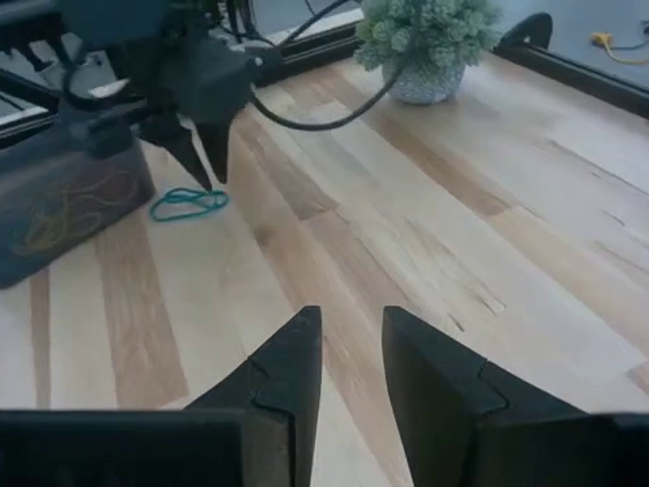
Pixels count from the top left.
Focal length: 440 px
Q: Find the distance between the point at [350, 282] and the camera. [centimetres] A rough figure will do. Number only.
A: 34
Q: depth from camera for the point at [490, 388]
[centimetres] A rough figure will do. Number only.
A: 7
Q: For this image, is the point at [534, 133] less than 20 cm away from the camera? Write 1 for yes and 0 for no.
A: 0
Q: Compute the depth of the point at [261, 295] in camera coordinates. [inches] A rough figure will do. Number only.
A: 13
